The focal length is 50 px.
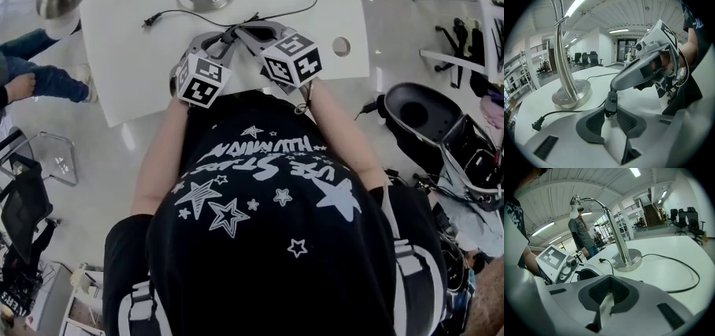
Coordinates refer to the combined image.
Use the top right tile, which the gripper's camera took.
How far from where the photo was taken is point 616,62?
4986 millimetres

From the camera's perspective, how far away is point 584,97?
13.5 centimetres

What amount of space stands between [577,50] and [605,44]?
265.8cm

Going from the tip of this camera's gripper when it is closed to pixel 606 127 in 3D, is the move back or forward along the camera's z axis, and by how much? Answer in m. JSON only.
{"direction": "back", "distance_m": 0.023}

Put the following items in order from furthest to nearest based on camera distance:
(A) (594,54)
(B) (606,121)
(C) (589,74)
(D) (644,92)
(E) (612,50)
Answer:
1. (E) (612,50)
2. (A) (594,54)
3. (C) (589,74)
4. (D) (644,92)
5. (B) (606,121)

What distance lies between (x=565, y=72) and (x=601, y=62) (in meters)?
3.579

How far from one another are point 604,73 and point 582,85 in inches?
9.32

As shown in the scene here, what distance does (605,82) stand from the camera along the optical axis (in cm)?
25.5

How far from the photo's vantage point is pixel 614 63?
484.6cm

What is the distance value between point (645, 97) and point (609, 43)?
4340 mm

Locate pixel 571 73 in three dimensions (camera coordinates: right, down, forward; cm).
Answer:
(-11.6, -2.9, 12.9)

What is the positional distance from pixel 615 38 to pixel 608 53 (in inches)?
70.09

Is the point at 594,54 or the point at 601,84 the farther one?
the point at 594,54

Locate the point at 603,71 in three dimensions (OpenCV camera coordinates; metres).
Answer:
(-0.058, -0.102, 0.413)

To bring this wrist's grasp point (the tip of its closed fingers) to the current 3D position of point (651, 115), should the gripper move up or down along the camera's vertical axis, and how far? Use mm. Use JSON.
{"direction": "down", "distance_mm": 40}

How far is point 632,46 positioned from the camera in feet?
4.607

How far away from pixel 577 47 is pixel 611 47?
2.872 m

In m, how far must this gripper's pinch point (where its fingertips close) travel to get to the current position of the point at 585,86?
0.119

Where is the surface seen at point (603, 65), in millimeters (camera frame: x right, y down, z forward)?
(-504, -1347, 3525)

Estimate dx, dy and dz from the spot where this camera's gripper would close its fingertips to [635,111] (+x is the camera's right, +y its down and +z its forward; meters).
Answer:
(0.065, 0.025, 0.012)

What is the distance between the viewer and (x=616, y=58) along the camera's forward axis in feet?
15.577

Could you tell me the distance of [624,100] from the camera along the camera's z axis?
0.155m

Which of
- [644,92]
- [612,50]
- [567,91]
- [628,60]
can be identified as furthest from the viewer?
[612,50]

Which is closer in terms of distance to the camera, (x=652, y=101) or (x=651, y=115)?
(x=651, y=115)

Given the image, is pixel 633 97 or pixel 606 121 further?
pixel 633 97

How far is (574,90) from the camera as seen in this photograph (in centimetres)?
13.6

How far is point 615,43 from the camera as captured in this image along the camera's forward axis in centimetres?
381.0
